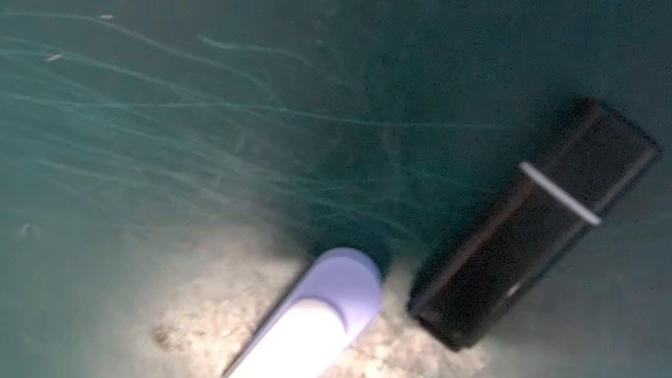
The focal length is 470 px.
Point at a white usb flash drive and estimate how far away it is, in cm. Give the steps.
Position in the image: (294, 345)
Opposite edges: (268, 314), (327, 369)
Apparent size = √((327 − 268)² + (369 − 314)²) = 81 px
Actual size ≈ 2.0 cm
Distance = focal length × actual size / apparent size = 470 × 2.0 / 81 = 11.6 cm
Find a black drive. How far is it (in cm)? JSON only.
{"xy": [537, 224], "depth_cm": 9.9}
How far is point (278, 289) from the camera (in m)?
0.128
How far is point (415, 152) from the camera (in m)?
0.110
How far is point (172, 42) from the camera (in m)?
0.120
